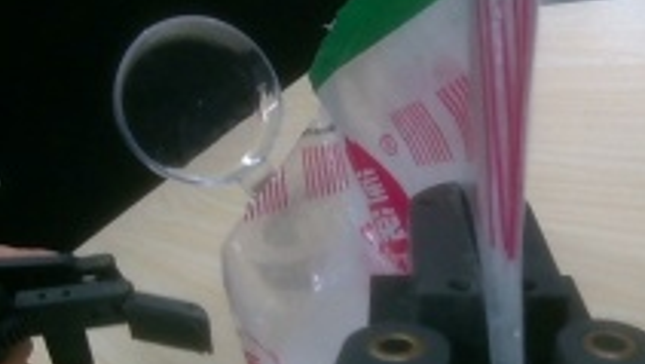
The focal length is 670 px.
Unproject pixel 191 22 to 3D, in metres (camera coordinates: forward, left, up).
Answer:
(0.318, 0.060, 0.074)

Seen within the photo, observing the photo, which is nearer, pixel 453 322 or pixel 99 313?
pixel 453 322

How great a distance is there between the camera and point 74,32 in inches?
47.99

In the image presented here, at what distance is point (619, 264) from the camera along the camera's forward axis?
0.302 metres

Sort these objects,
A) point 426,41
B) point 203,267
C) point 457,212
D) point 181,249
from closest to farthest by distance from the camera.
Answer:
point 457,212 < point 426,41 < point 203,267 < point 181,249

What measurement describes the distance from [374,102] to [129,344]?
0.377m

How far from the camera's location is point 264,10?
1363 mm

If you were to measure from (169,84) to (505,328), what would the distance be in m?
0.271

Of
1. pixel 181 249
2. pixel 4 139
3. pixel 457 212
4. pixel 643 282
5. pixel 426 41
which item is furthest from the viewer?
pixel 4 139

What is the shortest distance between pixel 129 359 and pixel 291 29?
103.7 cm

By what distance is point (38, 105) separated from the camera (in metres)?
1.206

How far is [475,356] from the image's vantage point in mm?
77

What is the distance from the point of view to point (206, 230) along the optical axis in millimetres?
558

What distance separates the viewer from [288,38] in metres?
1.385

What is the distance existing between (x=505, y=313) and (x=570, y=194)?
0.314m

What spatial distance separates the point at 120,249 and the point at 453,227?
1.828 feet

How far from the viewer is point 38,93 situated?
1204mm

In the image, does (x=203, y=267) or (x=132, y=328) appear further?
(x=203, y=267)

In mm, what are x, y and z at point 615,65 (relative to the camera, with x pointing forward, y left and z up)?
(458, -211, 84)

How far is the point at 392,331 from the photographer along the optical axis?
73mm

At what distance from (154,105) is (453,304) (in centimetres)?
26.2

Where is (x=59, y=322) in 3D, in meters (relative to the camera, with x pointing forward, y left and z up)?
(0.307, 0.114, -0.062)
